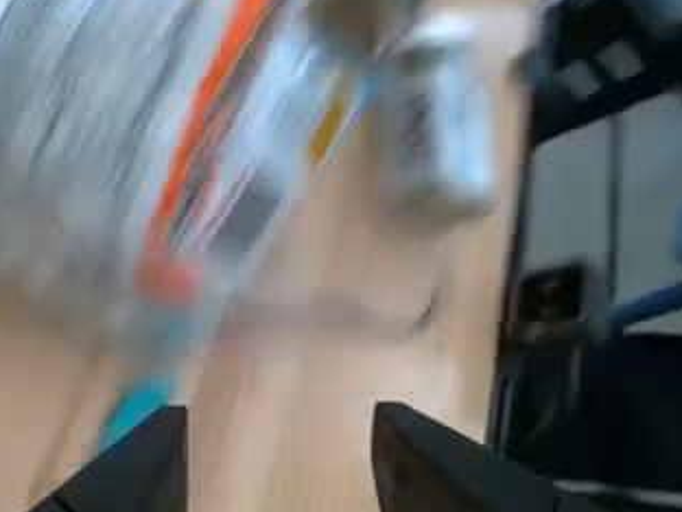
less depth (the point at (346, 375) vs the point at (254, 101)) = the point at (254, 101)
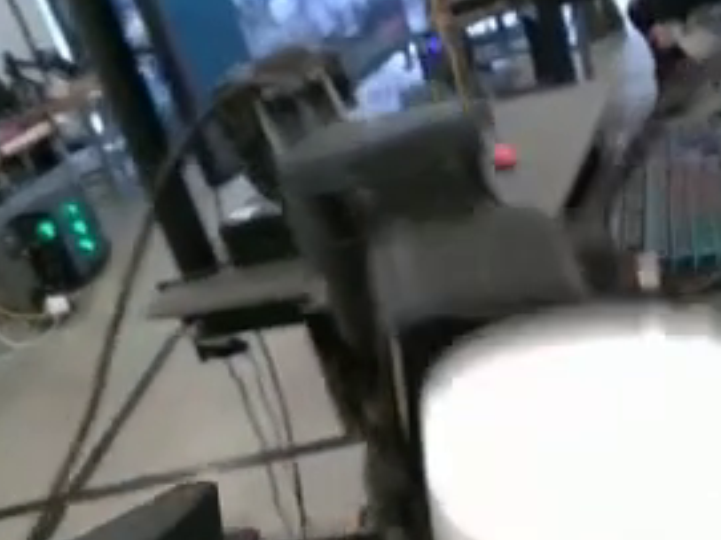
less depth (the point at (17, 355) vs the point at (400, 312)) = the point at (400, 312)
